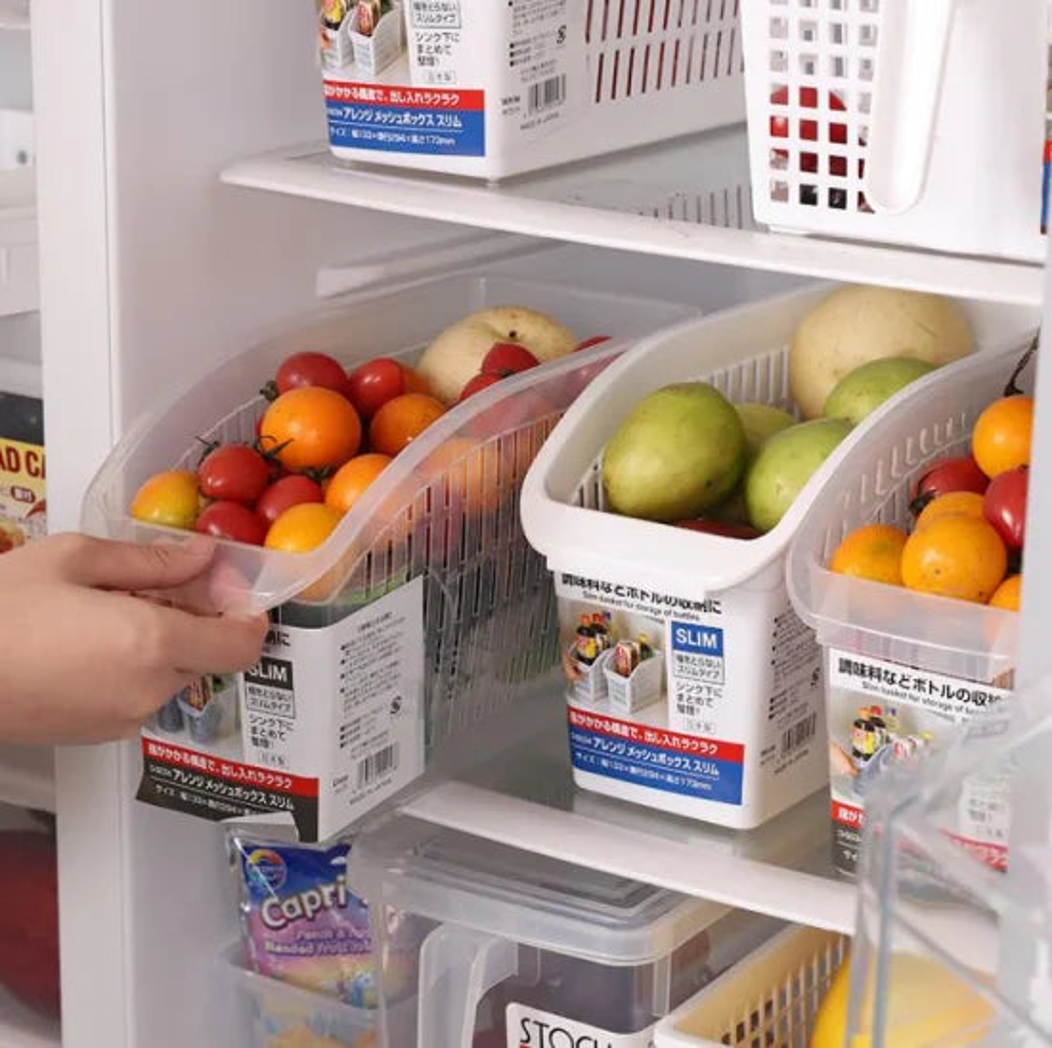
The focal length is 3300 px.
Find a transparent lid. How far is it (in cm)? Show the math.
Pixel: (523, 894)
Opposite edges: (354, 855), (710, 924)
Apparent size = sqrt((710 - 354)^2 + (924 - 855)^2) = 363 px
True size: about 17.6 cm
Depth = focal length * true size / apparent size = 3300 * 17.6 / 363 = 160.0 cm
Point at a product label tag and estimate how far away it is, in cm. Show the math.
Pixel: (903, 733)
Opposite edges: (829, 651), (1007, 863)
Apparent size = sqrt((1007 - 829)^2 + (863 - 651)^2) = 277 px
True size: about 12.3 cm
Depth = focal length * true size / apparent size = 3300 * 12.3 / 277 = 146.5 cm
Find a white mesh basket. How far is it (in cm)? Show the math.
Pixel: (762, 997)
Opposite edges: (655, 1047), (846, 949)
Apparent size = sqrt((846 - 655)^2 + (1047 - 949)^2) = 215 px
True size: about 10.4 cm
Depth = focal length * true size / apparent size = 3300 * 10.4 / 215 = 159.6 cm
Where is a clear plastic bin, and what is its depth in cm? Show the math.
Pixel: (406, 475)
Opposite edges: (96, 532), (687, 308)
Apparent size = sqrt((687 - 96)^2 + (532 - 308)^2) = 632 px
True size: about 30.9 cm
Depth = focal length * true size / apparent size = 3300 * 30.9 / 632 = 161.3 cm
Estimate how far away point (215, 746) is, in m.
1.551
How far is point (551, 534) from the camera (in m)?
1.536
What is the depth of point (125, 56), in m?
1.575
